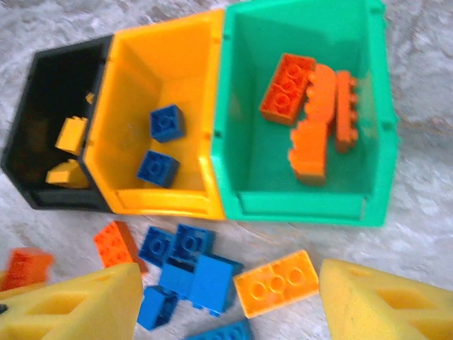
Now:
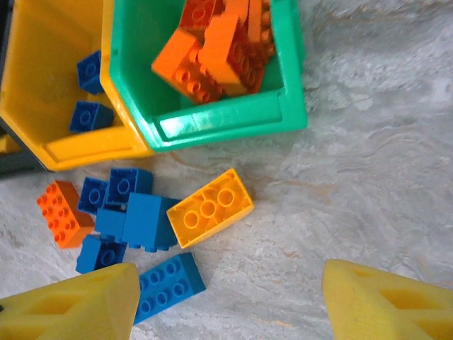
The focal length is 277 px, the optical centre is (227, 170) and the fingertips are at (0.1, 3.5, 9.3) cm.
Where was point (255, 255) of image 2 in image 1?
[313, 332]
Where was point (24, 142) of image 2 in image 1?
[98, 186]
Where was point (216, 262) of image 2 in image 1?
[273, 332]
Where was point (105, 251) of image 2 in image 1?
[164, 305]
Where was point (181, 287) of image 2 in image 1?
out of view
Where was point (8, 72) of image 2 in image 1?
[98, 121]
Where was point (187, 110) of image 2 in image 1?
[271, 193]
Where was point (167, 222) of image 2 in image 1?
[233, 289]
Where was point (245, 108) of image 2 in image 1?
[329, 203]
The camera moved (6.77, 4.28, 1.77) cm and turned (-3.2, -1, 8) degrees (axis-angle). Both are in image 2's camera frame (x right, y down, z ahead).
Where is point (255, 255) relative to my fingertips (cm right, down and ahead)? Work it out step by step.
Match in image 1: (313, 332)
Lens distortion: small
Without the rotation = (313, 332) rotated by (3.2, 1, -8) degrees = (336, 299)
Shift in x = 336 − 255 = 81 px
Pixels from centre = 336 − 227 = 109 px
Depth = (focal length × move right − pixels from centre × move ahead) / shift = (277 × 6.77 − 109 × 1.77) / 81 = (1875.29 − 192.93) / 81 = 1682.36 / 81 = 20.8 cm
Right of the camera = (x − centre x) × depth / focal length = (255 − 227) × 20.8 / 277 = 2.1 cm
Down from the camera = (y − centre y) × depth / focal length = (255 − 170) × 20.8 / 277 = 6.4 cm
From the fingertips = (right, down, depth) − fingertips = (2.1, 6.4, 20.8) − (0.1, 3.5, 9.3) = (2.0, 2.9, 11.5) cm
Between the fingers? no
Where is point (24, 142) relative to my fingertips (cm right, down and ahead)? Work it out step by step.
Match in image 1: (98, 186)
Lens distortion: small
Without the rotation = (98, 186) rotated by (3.2, 1, -8) degrees = (107, 188)
Shift in x = 107 − 24 = 83 px
Pixels from centre = 107 − 227 = -120 px
Depth = (focal length × move right − pixels from centre × move ahead) / shift = (277 × 6.77 − (-120) × 1.77) / 83 = (1875.29 − (-212.4)) / 83 = 2087.69 / 83 = 25.2 cm
Right of the camera ≈ -18.7 cm
Down from the camera ≈ -2.5 cm
From the fingertips = (right, down, depth) − fingertips = (-18.7, -2.5, 25.2) − (0.1, 3.5, 9.3) = (-18.8, -6.0, 15.9) cm
Between the fingers? no
